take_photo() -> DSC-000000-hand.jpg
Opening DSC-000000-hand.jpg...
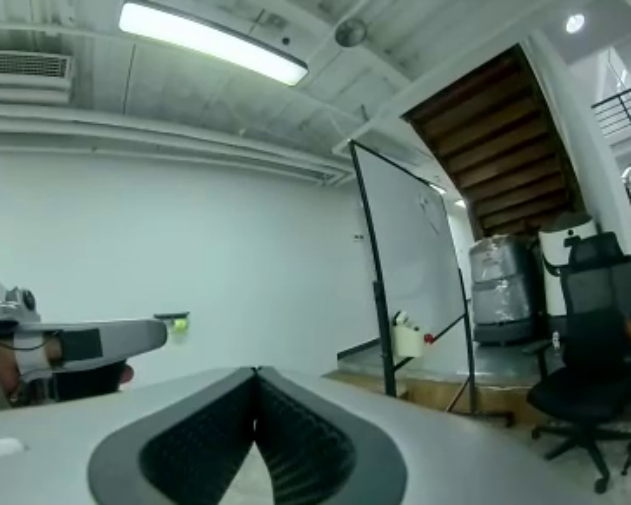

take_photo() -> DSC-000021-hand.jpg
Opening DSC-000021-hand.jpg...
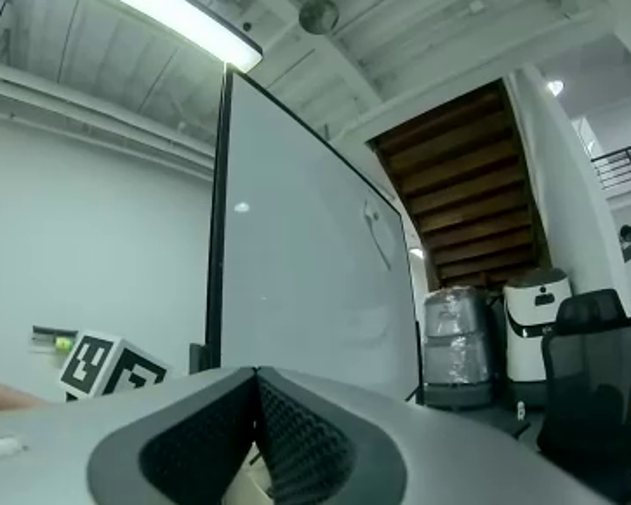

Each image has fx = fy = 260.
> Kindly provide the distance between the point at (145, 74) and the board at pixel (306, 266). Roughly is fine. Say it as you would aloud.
six feet
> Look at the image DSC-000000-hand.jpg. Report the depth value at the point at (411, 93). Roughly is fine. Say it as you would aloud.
seven feet
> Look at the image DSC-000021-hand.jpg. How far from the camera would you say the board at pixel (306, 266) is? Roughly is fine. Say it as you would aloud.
two feet
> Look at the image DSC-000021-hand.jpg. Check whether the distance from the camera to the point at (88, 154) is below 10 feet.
yes
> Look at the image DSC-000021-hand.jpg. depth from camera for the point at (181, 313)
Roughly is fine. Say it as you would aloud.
six feet
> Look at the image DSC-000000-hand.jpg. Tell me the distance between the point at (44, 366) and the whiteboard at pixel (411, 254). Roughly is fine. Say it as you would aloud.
four feet
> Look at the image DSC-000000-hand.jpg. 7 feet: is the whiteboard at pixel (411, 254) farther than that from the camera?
no
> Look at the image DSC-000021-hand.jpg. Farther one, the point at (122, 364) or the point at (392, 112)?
the point at (392, 112)
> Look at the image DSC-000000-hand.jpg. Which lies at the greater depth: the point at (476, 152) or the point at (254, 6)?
the point at (476, 152)
